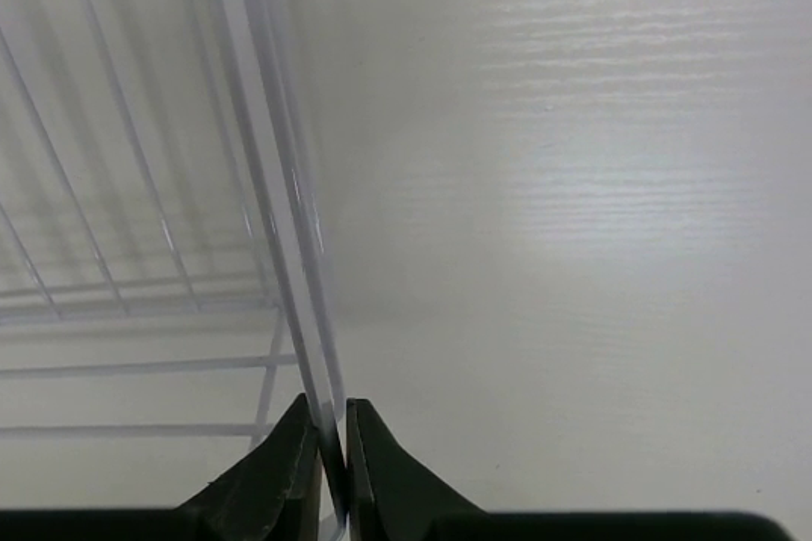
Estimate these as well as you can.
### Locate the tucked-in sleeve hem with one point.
This photo doesn't show any tucked-in sleeve hem.

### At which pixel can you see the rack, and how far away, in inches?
(x=26, y=180), 8.9 inches

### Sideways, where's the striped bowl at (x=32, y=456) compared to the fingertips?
I don't see the striped bowl anywhere in the frame.

